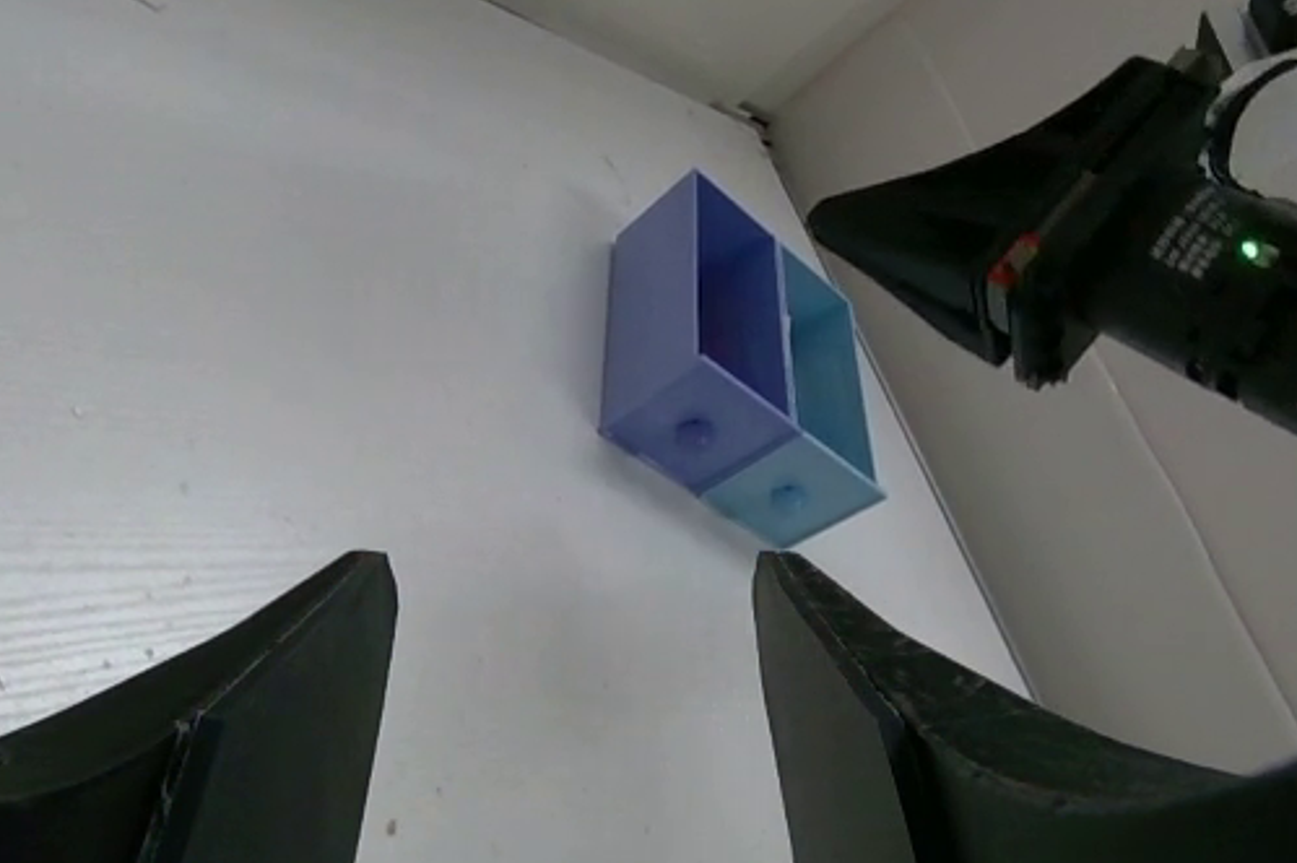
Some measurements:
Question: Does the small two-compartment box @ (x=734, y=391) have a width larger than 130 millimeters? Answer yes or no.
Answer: Yes.

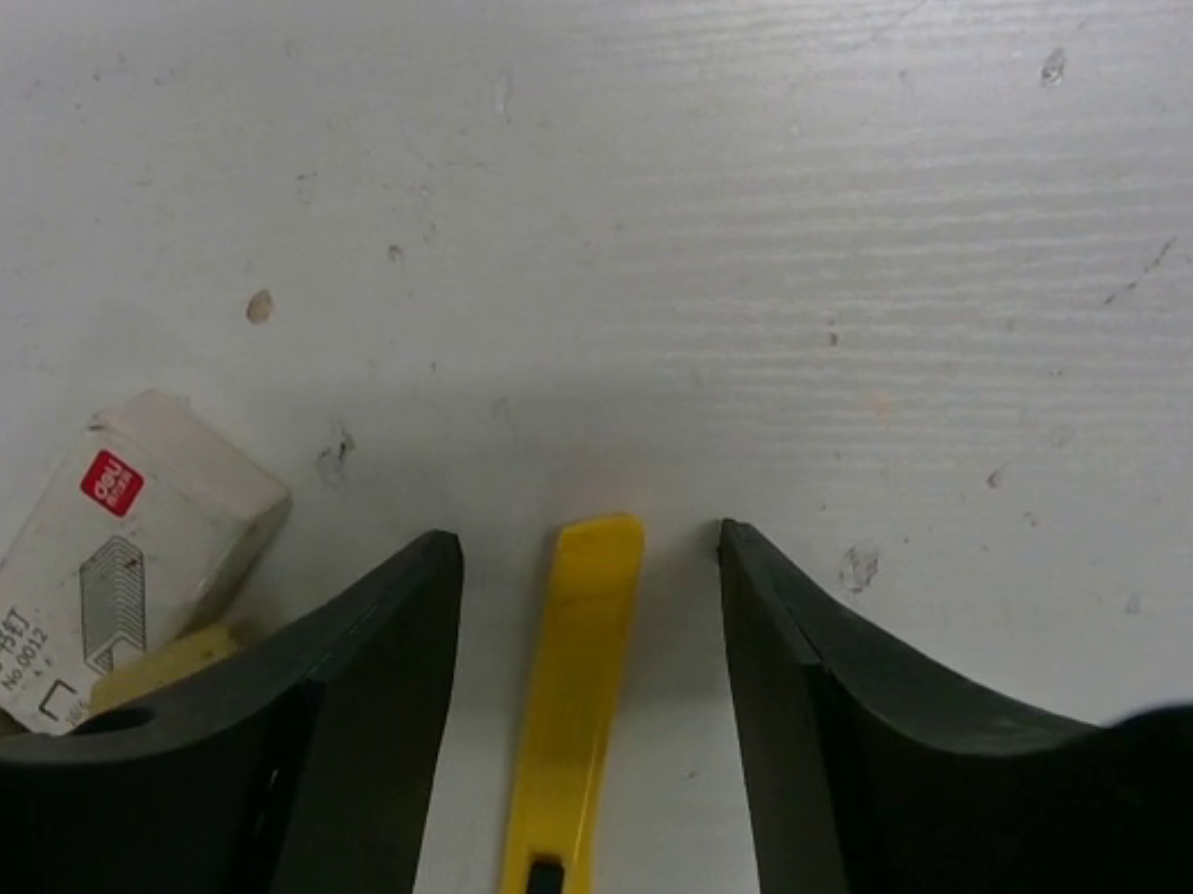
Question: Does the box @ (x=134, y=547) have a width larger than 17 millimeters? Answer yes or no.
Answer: Yes.

